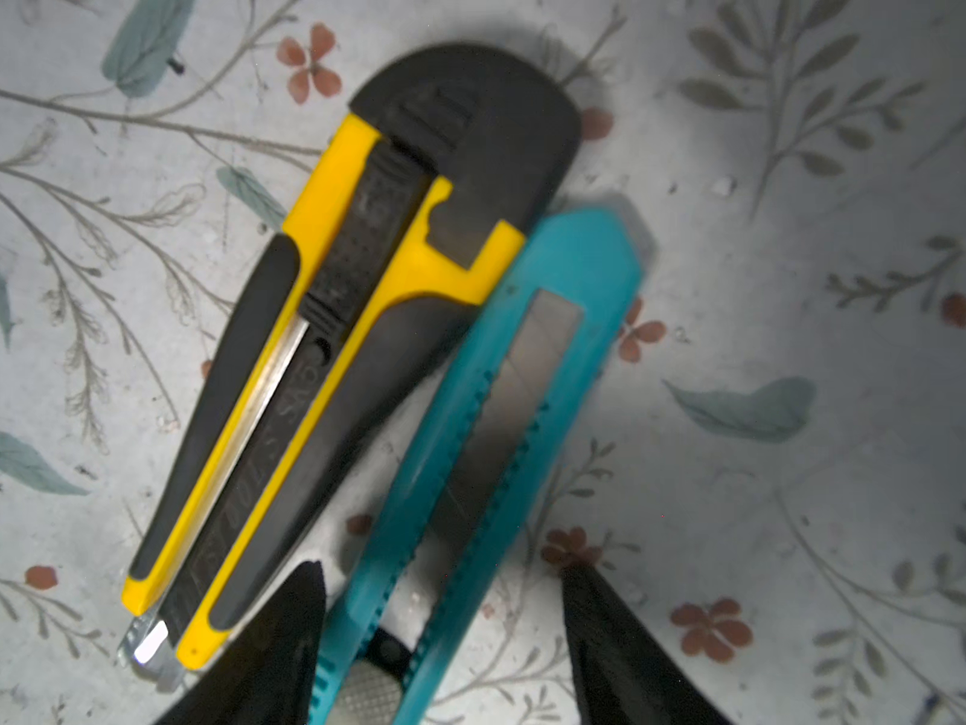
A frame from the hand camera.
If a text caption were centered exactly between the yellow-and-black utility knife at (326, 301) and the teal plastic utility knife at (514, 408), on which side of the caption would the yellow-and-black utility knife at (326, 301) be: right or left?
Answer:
left
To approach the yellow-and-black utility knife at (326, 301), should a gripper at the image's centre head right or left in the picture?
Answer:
left
